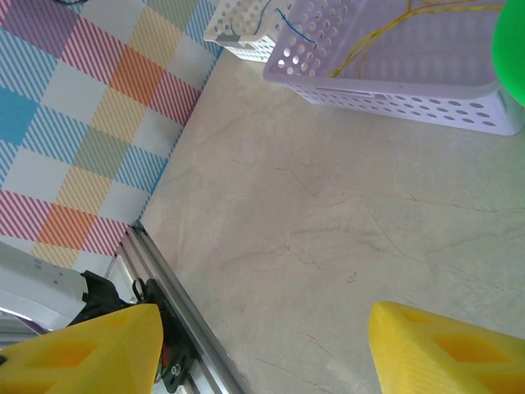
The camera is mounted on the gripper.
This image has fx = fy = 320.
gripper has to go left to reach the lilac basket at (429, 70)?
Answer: no
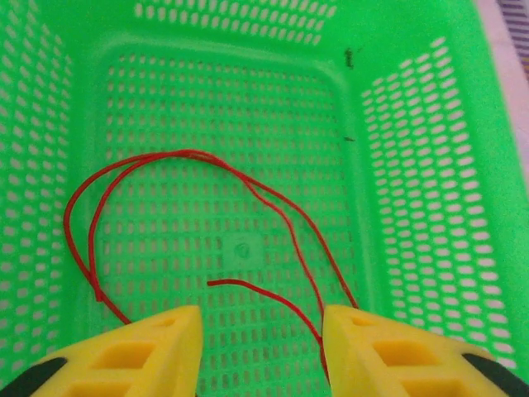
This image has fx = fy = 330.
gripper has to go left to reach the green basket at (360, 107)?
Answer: no
